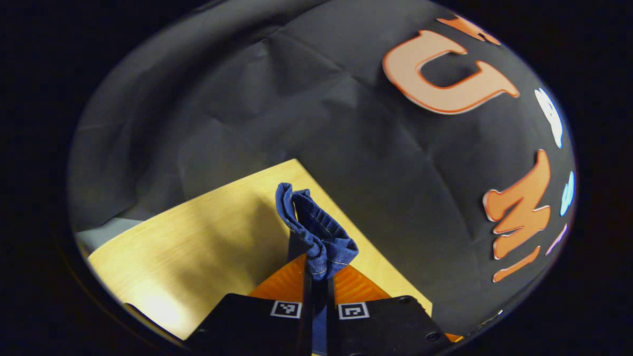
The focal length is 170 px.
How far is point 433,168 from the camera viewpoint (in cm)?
34.7

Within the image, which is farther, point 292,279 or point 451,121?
point 451,121

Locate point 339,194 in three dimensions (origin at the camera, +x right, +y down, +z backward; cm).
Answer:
(7.1, 5.8, -51.9)

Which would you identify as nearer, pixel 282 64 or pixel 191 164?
pixel 282 64

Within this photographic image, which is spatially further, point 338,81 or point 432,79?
point 338,81

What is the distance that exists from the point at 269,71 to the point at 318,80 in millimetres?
138

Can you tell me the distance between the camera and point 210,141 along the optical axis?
19.01 inches

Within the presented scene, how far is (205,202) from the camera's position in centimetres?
27.3

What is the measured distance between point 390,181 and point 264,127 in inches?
15.85

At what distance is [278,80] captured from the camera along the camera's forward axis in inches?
15.29

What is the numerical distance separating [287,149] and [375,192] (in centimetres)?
30.5

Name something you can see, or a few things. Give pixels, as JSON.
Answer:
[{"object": "bunched cuffs", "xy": [315, 229]}]

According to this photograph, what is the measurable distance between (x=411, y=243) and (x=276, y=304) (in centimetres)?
53.3

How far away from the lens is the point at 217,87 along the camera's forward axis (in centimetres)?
36.4

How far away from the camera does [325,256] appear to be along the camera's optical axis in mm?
108

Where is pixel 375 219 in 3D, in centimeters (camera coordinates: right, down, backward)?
(18.2, 14.6, -48.6)

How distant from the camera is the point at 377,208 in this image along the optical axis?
18.45 inches

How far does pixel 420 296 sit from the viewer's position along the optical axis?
479 mm
